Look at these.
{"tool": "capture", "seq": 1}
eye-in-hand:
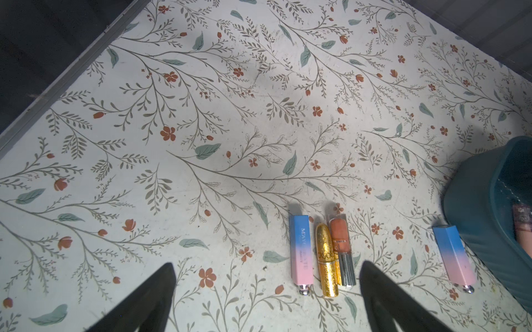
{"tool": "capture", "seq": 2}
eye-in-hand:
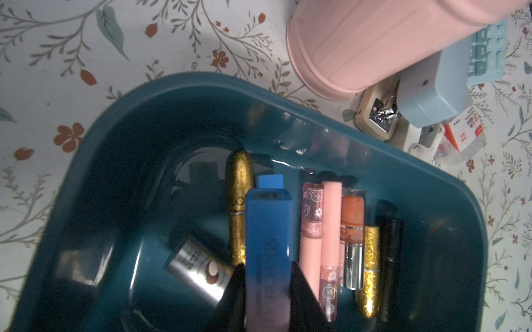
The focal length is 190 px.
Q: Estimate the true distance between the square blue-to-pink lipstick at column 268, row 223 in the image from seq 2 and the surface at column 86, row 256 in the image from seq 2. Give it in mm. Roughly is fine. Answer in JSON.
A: {"estimate_mm": 77}
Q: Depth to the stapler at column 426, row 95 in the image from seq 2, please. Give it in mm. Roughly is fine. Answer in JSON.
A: {"estimate_mm": 130}
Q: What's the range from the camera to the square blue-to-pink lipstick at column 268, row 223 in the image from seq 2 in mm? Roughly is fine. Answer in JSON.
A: {"estimate_mm": 74}
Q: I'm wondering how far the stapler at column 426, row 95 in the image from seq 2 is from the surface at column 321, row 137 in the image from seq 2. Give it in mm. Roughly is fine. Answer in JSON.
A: {"estimate_mm": 89}
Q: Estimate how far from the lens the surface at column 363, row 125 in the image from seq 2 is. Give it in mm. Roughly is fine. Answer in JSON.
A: {"estimate_mm": 177}
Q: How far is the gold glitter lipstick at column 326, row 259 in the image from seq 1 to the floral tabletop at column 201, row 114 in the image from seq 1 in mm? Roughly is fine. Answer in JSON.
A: {"estimate_mm": 227}
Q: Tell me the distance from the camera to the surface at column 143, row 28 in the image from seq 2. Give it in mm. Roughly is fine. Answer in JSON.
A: {"estimate_mm": 128}
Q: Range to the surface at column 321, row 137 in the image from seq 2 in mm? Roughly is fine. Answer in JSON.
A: {"estimate_mm": 105}
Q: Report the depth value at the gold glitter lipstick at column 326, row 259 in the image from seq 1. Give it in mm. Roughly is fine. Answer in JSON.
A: {"estimate_mm": 216}
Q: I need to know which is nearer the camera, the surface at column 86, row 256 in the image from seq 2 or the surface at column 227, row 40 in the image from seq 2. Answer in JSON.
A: {"estimate": "surface at column 86, row 256 in the image from seq 2"}
